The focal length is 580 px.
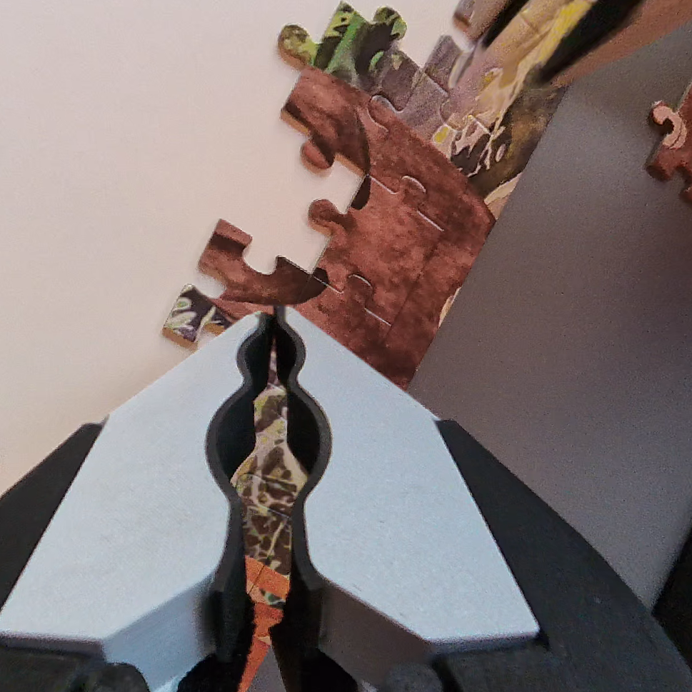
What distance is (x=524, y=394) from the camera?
0.212 metres

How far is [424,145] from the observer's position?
18.2 centimetres

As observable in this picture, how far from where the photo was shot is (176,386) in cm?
10.1

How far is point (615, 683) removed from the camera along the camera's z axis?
0.205ft

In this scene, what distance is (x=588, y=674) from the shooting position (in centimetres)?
6.3

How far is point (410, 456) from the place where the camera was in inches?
3.54

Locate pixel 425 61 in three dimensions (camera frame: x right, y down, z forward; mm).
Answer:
(22, -84, 179)

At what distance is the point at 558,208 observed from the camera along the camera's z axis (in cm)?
20.8

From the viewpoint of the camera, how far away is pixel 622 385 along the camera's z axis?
23.2cm

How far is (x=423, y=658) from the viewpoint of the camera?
6.3 cm
